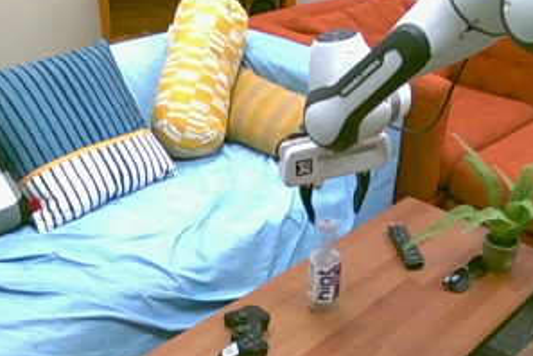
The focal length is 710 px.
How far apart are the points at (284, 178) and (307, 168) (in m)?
0.044
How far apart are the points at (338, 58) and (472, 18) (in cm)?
29.0
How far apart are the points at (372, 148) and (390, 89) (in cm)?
31.0
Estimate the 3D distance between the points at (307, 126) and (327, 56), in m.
0.125
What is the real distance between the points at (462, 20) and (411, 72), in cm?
9.2
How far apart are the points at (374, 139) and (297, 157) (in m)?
0.137
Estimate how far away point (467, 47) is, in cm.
88.3
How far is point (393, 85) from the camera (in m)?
0.930
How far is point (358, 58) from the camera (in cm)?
108.0
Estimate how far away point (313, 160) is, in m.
1.223
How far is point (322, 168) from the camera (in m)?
1.235
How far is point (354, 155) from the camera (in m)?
1.240
